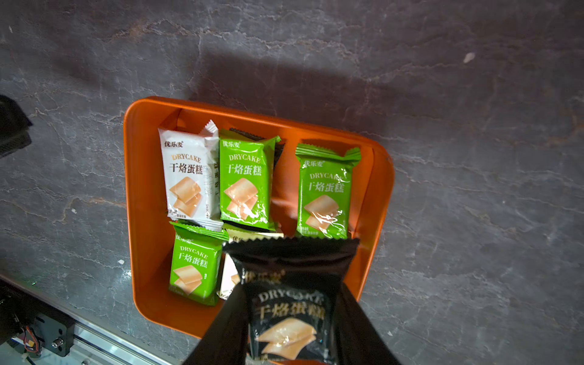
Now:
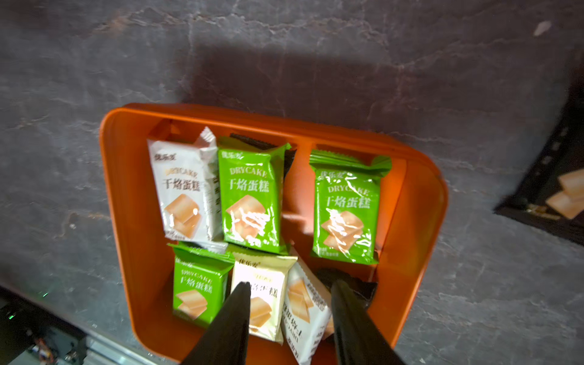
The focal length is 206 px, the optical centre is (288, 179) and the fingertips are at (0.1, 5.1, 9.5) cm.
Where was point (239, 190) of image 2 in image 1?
[236, 173]
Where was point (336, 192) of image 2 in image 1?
[317, 179]
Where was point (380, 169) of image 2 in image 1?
[351, 160]
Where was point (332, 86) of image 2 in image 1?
[315, 92]
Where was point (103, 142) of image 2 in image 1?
[125, 128]
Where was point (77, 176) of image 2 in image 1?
[84, 163]
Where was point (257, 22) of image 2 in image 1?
[256, 38]
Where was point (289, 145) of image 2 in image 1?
[279, 138]
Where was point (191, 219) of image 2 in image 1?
[192, 199]
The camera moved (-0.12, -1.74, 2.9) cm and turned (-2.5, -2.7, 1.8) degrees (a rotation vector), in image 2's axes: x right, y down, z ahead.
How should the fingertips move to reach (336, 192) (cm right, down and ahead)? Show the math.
In image 1: (317, 179)
Lens distortion: small
Without the rotation = (317, 179) rotated by (2.5, 2.7, -1.8) degrees = (327, 169)
Disparity in y = 169 - 192 = -23 px
Pixels from centre = 169 - 179 = -10 px
Depth = (focal length * move down - pixels from centre * move ahead) / disparity = (206 * (-1.74) - (-10) * 2.9) / (-23) = (-358.44 - (-29)) / (-23) = -329.44 / (-23) = 14.3 cm
Right of the camera = (x - centre x) * depth / focal length = (336 - 288) * 14.3 / 206 = 3.3 cm
Down from the camera = (y - centre y) * depth / focal length = (192 - 179) * 14.3 / 206 = 0.9 cm
From the fingertips = (right, down, depth) - fingertips = (3.3, 0.9, 14.3) - (0.1, 5.1, 9.5) = (3.2, -4.2, 4.8) cm
If I closed now, would that point be between the fingertips? no
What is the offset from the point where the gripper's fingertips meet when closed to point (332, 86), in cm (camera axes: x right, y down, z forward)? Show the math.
In image 1: (315, 92)
Lens distortion: small
Without the rotation = (315, 92) rotated by (2.5, 2.7, -1.8) degrees = (323, 80)
Disparity in x = 323 - 332 = -9 px, too small to triangulate
Estimated depth ≈ 14.0 cm
Right of the camera ≈ 3.0 cm
Down from the camera ≈ -5.9 cm
From the fingertips = (right, down, depth) - fingertips = (3.0, -5.9, 14.0) - (0.1, 5.1, 9.5) = (2.9, -11.0, 4.5) cm
If I closed now, would that point be between the fingertips? no
